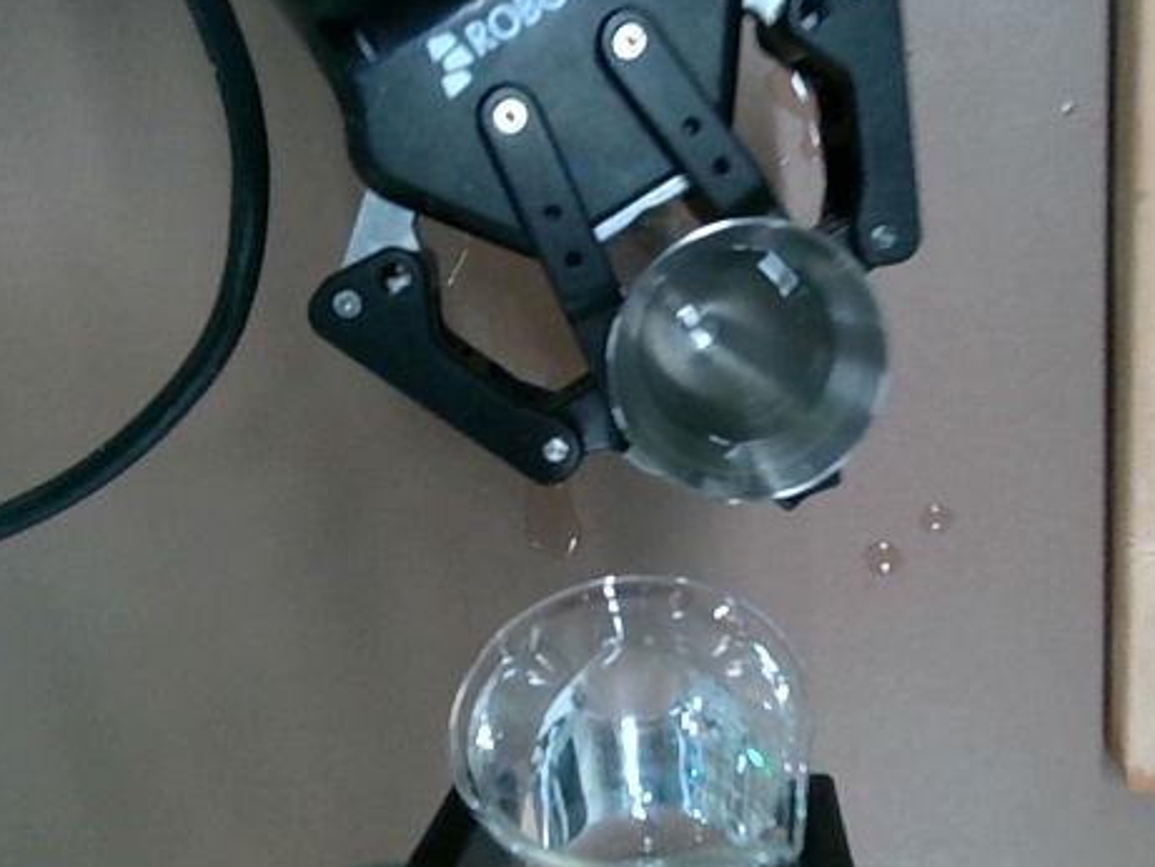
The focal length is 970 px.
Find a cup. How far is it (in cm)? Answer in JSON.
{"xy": [740, 357], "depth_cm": 15.8}
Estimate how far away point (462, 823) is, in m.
0.137
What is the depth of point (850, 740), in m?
0.348
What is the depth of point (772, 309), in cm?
15.5
